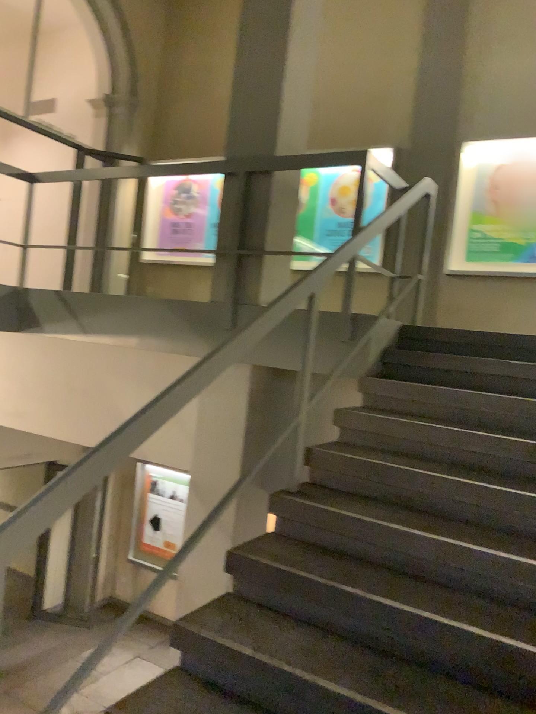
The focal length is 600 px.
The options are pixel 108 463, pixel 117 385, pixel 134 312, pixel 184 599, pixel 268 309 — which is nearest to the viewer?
pixel 108 463

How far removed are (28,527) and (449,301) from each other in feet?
9.99

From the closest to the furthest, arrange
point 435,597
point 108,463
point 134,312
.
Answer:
point 108,463, point 435,597, point 134,312

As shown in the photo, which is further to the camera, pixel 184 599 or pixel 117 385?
pixel 117 385

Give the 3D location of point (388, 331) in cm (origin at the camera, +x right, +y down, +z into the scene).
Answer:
(72, -10, 355)

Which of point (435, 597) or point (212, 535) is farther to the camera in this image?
point (212, 535)

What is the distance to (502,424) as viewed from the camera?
269 centimetres

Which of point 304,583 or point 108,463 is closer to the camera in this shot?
point 108,463

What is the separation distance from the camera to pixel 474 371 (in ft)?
10.3

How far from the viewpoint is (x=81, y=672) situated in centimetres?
158

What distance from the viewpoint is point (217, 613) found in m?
2.01

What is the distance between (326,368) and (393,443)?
2.26 feet

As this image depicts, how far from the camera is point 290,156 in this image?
11.8 ft

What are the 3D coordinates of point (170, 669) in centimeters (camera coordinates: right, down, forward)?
(-30, 99, 185)

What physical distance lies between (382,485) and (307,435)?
1221 millimetres

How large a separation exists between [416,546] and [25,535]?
1376mm

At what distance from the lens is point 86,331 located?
4219 mm

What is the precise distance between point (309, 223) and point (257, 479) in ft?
5.45

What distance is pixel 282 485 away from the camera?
148 inches

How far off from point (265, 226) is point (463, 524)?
7.11ft

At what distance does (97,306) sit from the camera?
14.3ft

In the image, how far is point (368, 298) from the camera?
11.5ft

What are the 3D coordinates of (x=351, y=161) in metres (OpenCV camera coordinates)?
(0.49, -1.09, 3.46)
